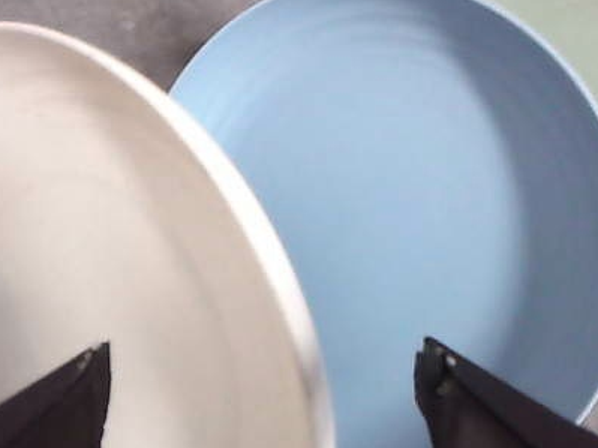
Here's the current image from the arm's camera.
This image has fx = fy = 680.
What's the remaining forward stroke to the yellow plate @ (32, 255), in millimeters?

About 81 mm.

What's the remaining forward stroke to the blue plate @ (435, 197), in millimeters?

About 131 mm.

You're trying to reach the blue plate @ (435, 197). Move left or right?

Right.

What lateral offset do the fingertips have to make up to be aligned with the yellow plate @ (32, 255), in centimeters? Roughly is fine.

7 cm to the left.

